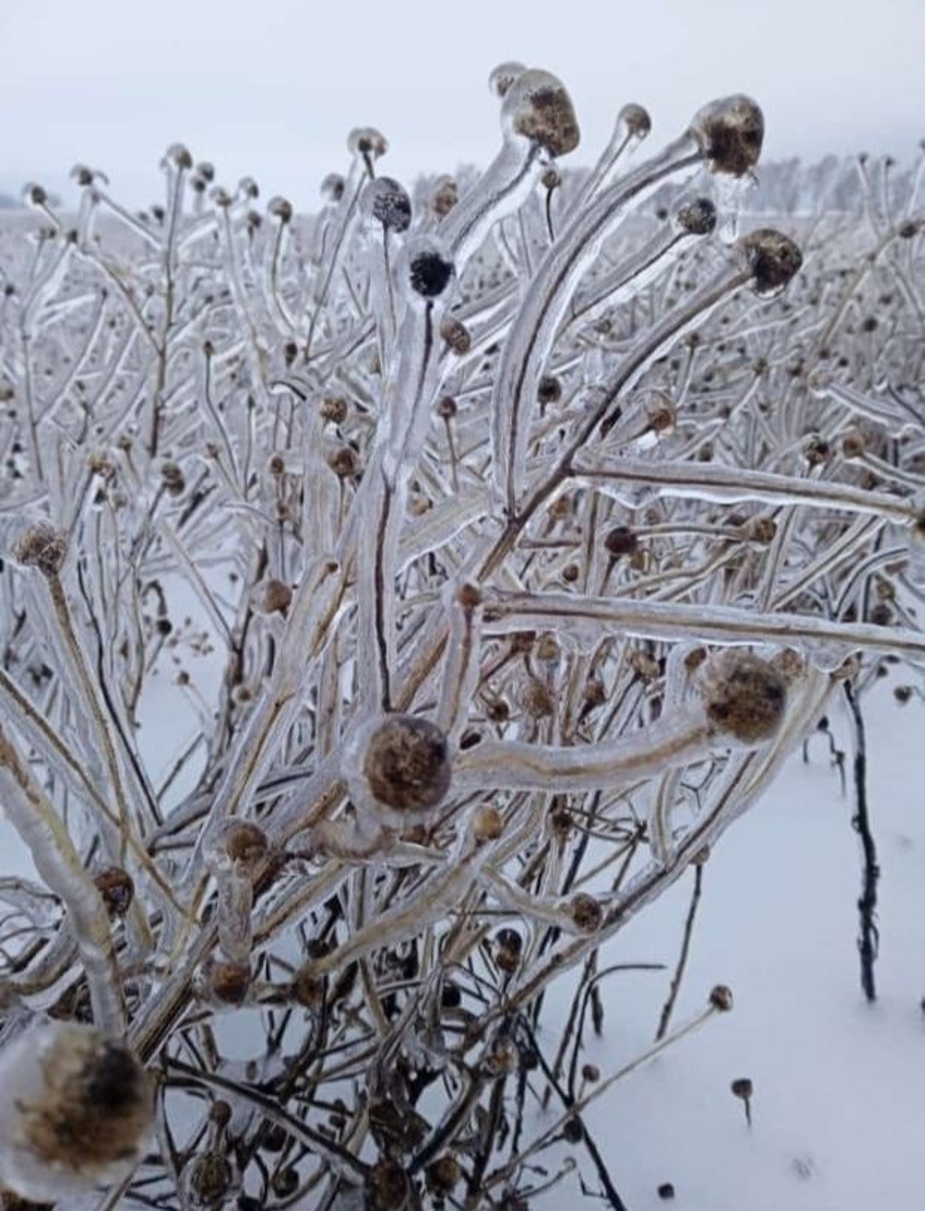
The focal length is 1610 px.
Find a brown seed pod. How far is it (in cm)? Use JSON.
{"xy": [405, 763], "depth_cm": 19.9}
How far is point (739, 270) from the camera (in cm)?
23.6
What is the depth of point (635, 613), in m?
0.237
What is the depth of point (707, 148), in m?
0.231
